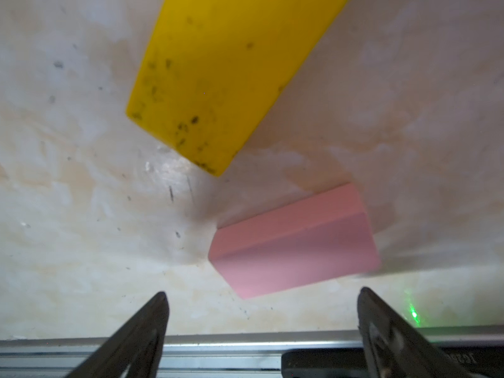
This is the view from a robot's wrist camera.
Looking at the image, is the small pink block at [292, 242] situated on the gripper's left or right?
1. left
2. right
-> 2. right
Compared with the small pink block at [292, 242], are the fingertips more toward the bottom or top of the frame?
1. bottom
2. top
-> 1. bottom
